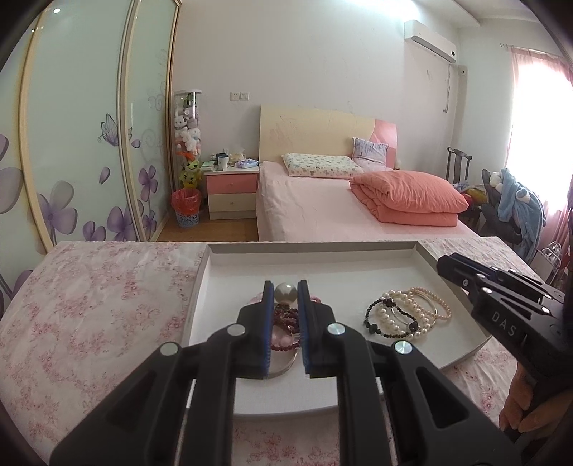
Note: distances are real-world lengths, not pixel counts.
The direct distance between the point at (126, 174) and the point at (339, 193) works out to 4.7 ft.
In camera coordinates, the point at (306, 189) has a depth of 4.8 ft.
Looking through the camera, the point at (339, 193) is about 4.8 ft away.
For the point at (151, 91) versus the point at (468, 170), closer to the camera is the point at (151, 91).
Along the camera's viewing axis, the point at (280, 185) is 5.0 ft out.
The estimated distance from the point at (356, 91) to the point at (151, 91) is 6.3 ft.
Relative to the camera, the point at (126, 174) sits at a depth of 3.6 ft.
